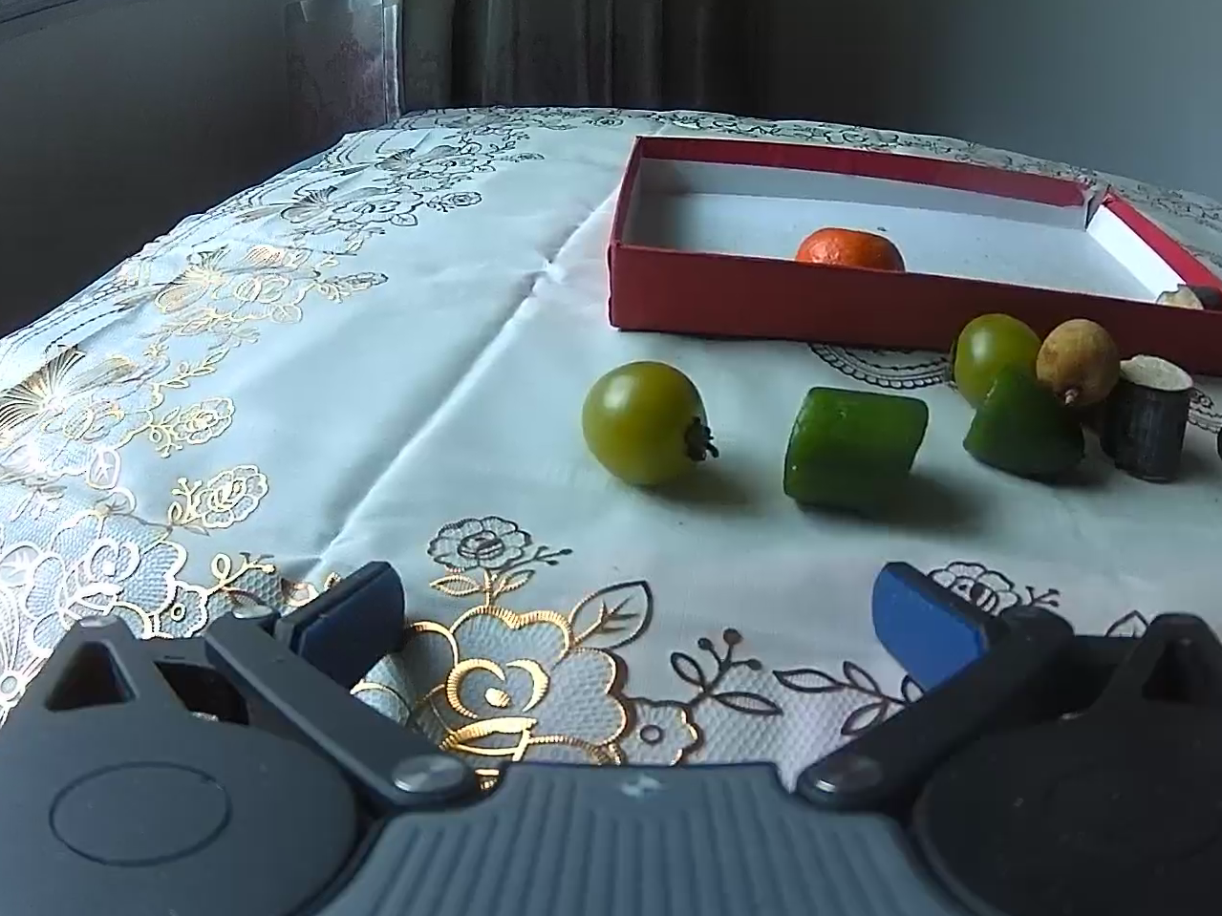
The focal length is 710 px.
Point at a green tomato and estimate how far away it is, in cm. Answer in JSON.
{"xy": [640, 419], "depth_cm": 18.2}
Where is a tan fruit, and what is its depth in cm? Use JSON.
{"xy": [1081, 359], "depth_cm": 19.4}
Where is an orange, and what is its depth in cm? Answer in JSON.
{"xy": [842, 247], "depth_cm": 26.0}
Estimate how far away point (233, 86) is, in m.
0.690
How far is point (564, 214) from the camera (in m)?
0.389
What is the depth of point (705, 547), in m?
0.173
